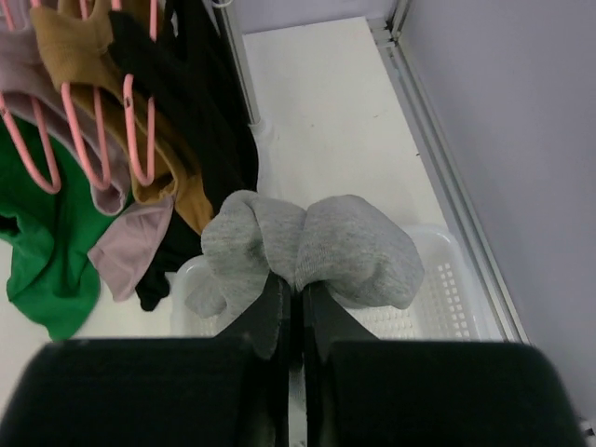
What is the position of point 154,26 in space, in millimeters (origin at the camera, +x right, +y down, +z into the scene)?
(-115, -157, 282)

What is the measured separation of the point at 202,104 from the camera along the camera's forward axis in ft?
1.069

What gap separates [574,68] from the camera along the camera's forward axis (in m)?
0.394

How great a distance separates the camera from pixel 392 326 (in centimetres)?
51.7

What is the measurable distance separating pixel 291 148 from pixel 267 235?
1.593 feet

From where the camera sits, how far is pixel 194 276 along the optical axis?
1.405 ft

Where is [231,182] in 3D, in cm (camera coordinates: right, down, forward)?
(-8.1, -5.3, 42.2)

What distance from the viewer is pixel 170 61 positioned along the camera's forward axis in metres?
0.251

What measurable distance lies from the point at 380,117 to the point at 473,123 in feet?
0.486

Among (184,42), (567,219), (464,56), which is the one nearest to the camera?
(184,42)

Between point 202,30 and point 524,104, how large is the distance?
0.406m

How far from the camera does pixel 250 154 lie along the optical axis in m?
0.531

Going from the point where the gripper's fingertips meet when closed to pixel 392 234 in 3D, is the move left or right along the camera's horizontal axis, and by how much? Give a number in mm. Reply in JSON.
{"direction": "right", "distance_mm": 37}

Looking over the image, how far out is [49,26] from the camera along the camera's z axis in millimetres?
207

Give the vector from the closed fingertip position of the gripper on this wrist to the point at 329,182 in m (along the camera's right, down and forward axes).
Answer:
(0.045, -0.090, 0.432)

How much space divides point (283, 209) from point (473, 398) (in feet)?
0.353

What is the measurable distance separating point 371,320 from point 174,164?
33.6 centimetres

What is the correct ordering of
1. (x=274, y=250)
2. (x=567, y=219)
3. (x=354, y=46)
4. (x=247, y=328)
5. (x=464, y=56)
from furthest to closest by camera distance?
1. (x=354, y=46)
2. (x=464, y=56)
3. (x=567, y=219)
4. (x=274, y=250)
5. (x=247, y=328)

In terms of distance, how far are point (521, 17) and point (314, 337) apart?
53.3 cm

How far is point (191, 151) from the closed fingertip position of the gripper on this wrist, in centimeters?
26.4

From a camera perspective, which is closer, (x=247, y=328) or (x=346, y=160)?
(x=247, y=328)

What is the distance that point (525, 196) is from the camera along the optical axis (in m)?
0.504

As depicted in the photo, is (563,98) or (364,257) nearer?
(364,257)

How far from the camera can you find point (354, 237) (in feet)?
0.418

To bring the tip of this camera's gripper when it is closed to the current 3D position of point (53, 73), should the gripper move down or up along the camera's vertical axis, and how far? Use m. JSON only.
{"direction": "up", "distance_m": 0.111}

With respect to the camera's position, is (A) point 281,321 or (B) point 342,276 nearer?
(A) point 281,321

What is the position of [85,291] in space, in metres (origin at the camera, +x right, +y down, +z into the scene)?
(-0.296, 0.088, 0.493)
